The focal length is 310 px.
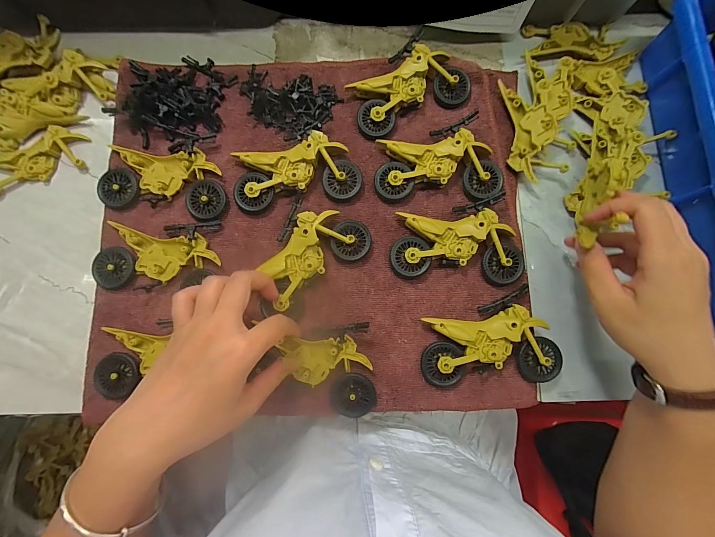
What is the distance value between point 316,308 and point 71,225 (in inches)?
9.70

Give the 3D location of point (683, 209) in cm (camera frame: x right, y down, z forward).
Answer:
(29.9, -5.4, 28.6)

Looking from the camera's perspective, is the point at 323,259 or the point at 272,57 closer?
the point at 323,259

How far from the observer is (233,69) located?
313mm

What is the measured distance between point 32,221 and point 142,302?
141 mm

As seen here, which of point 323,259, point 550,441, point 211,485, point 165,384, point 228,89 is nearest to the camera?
point 165,384

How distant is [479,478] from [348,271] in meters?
0.199

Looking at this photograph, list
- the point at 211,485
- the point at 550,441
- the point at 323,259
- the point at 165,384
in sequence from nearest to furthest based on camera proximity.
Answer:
the point at 165,384, the point at 323,259, the point at 211,485, the point at 550,441

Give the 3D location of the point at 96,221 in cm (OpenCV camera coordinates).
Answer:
(-24.6, -4.4, 29.3)

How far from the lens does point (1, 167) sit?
295 mm

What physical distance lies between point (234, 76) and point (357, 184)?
0.552ft

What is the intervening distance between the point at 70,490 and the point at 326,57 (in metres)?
0.405

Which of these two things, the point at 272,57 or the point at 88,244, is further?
the point at 272,57

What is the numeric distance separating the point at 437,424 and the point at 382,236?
0.209 meters

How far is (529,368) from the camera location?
0.271 metres

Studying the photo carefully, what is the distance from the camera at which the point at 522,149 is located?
299mm

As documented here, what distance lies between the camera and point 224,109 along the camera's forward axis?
12.14 inches

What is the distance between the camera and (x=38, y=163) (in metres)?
0.297

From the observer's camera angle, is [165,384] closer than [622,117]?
Yes

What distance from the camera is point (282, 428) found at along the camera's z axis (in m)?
0.346

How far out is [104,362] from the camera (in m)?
0.267

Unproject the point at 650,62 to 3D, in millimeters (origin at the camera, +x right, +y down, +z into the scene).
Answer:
(294, -206, 312)

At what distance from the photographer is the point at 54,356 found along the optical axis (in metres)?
0.279
